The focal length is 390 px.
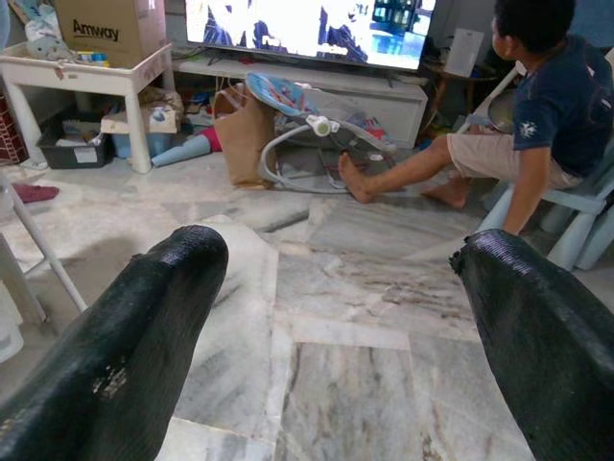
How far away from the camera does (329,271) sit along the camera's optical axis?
4.028 feet

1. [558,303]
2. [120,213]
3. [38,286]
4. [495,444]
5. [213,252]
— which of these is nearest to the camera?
[558,303]

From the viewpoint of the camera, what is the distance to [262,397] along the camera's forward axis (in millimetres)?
883

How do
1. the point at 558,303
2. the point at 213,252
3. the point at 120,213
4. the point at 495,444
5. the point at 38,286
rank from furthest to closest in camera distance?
the point at 120,213
the point at 38,286
the point at 495,444
the point at 213,252
the point at 558,303

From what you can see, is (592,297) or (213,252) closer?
(592,297)

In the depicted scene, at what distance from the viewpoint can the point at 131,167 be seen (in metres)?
1.593

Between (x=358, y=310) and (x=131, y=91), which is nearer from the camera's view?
(x=358, y=310)

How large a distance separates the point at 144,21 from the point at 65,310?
1.076 m

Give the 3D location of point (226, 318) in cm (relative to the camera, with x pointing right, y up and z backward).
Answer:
(-21.3, -24.3, -104.2)

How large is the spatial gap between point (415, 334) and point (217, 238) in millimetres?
1056

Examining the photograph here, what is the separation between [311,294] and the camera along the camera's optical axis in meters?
1.142

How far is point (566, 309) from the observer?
0.066m

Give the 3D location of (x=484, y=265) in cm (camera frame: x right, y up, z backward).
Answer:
(4.0, -0.9, -8.8)

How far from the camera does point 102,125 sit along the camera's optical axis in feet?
4.911

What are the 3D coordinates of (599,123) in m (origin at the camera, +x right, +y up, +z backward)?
(0.830, 0.294, -1.103)

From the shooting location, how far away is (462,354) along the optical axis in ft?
3.374

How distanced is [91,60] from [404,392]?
1431 millimetres

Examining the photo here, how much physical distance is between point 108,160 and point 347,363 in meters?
1.263

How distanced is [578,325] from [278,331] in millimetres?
1003

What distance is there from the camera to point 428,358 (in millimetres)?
1006

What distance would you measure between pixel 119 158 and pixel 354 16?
4.055 ft

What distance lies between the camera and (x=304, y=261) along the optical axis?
1.248 metres
